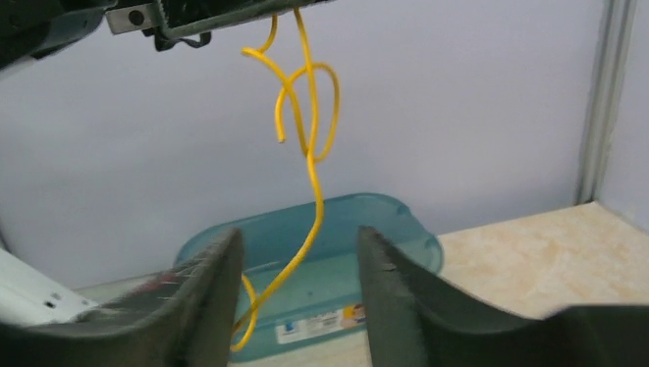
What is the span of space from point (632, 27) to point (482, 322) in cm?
80.8

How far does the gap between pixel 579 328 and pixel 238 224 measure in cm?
68.4

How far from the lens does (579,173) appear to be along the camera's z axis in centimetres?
81.2

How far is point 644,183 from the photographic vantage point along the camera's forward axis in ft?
2.338

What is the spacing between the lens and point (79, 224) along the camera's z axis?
0.660 meters

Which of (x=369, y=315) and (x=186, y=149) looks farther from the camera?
(x=186, y=149)

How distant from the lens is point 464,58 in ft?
2.208

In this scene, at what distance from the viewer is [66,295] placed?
0.384m

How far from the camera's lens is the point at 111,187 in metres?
0.645

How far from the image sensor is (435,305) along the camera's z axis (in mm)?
80

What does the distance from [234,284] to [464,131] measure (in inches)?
26.22

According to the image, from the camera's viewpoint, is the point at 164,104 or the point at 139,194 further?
the point at 139,194

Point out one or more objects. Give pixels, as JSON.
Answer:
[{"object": "yellow cable", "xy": [314, 133]}]

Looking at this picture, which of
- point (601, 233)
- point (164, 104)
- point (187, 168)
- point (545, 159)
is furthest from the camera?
point (545, 159)

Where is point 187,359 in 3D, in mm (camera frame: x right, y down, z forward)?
(-26, 33, 79)

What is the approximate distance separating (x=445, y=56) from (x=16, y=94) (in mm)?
625

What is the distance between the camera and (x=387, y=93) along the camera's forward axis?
673mm

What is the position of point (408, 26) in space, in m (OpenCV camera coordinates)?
(0.126, -0.237, 0.635)
